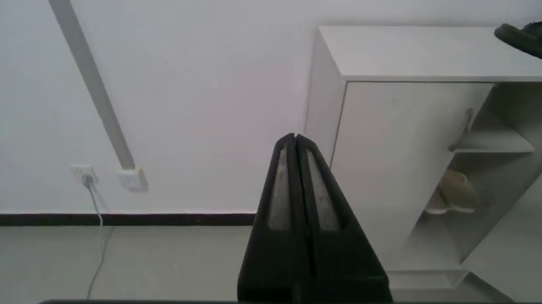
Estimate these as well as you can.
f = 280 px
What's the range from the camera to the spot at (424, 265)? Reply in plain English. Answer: The depth of the spot at (424, 265) is 0.998 m.
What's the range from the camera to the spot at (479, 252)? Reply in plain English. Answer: The depth of the spot at (479, 252) is 0.922 m.
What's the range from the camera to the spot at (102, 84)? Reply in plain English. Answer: The depth of the spot at (102, 84) is 0.833 m.
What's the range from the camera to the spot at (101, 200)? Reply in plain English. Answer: The depth of the spot at (101, 200) is 1.138 m.
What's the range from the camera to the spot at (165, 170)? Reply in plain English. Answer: The depth of the spot at (165, 170) is 1.048 m.
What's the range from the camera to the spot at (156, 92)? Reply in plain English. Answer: The depth of the spot at (156, 92) is 0.854 m.
